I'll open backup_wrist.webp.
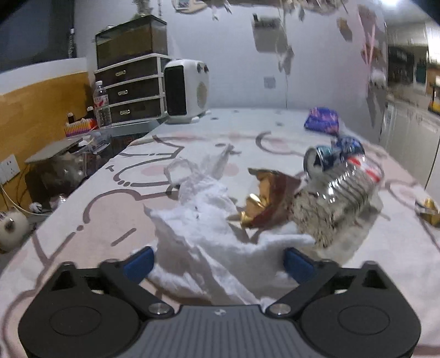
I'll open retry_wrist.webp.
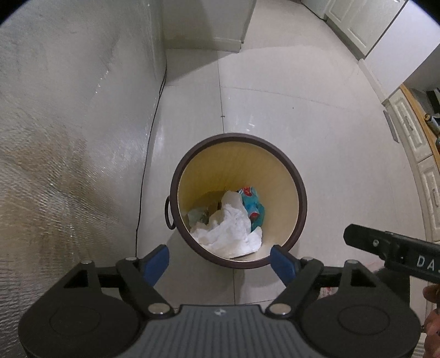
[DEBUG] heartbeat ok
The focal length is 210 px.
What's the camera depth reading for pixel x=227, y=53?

Approximately 83.7 cm.

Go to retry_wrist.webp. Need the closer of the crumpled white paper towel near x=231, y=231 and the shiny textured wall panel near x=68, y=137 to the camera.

The shiny textured wall panel.

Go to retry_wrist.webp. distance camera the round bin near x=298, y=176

Approximately 37.8 cm.

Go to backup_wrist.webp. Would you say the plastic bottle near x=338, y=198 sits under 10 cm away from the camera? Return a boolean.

False

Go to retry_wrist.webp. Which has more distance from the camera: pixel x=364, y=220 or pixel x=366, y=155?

Pixel x=366, y=155.

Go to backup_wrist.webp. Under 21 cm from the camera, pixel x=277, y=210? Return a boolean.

True

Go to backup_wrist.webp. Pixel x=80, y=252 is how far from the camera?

Approximately 19.8 cm.

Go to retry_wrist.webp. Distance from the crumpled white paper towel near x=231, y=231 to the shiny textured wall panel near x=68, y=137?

Approximately 34.8 cm.

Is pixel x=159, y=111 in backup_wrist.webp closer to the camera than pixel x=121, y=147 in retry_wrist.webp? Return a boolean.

False

